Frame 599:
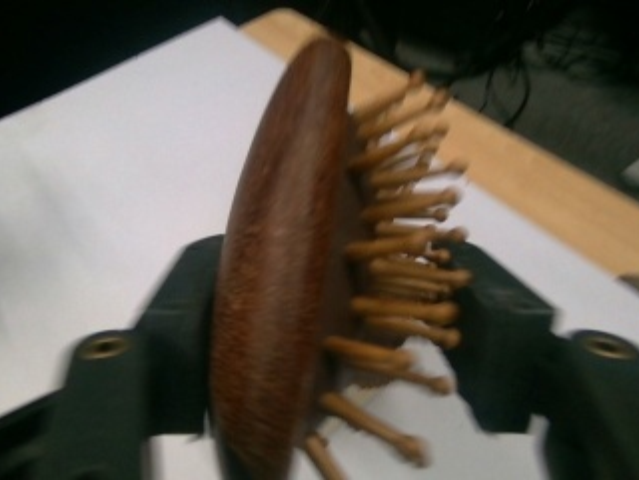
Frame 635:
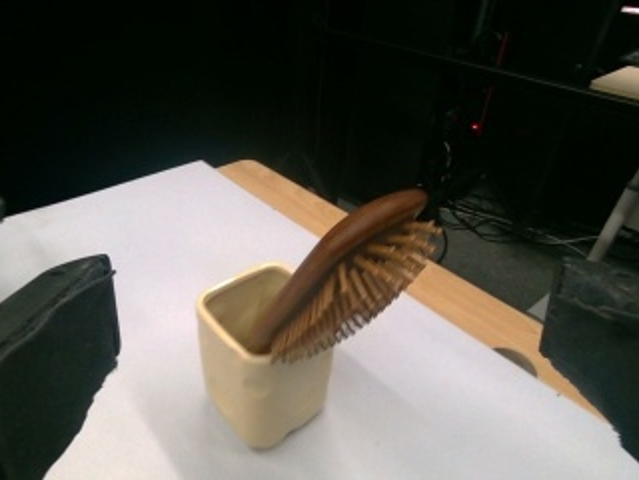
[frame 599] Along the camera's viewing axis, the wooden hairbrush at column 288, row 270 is 0.06 m out.
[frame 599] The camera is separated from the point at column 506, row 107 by 1.44 m.
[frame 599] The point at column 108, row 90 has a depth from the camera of 0.48 m.
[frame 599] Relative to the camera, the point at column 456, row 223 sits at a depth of 0.35 m.
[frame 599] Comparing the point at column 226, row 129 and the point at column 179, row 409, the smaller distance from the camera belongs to the point at column 179, row 409.
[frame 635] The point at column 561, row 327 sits 0.09 m from the camera.
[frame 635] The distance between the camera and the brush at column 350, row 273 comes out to 0.21 m.
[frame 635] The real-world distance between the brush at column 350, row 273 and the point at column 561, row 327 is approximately 0.13 m.
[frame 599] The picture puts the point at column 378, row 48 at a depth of 1.48 m.
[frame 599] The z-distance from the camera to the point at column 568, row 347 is 0.07 m.
